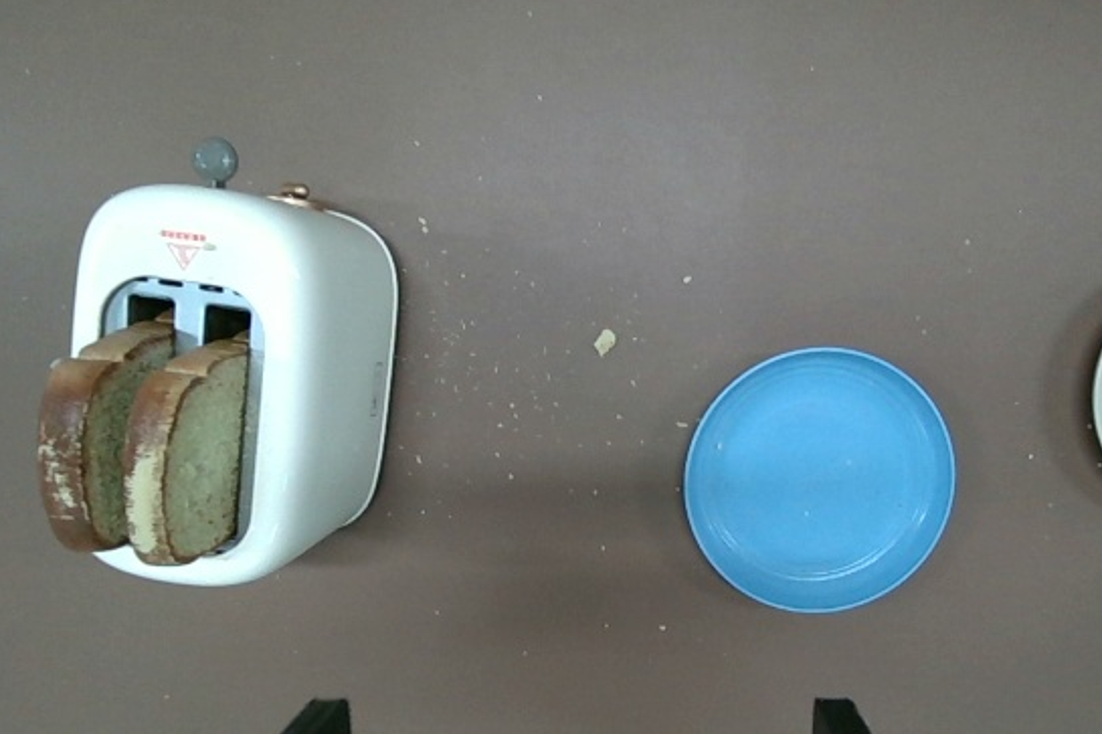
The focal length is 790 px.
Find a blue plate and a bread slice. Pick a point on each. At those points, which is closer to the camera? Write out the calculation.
Blue plate: at (821, 455), depth ≈ 58.8 cm
Bread slice: at (89, 391), depth ≈ 35.7 cm
Comparison: 35.7 < 58.8
Answer: bread slice
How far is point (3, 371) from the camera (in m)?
0.58
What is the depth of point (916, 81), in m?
0.56
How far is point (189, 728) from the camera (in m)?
0.62
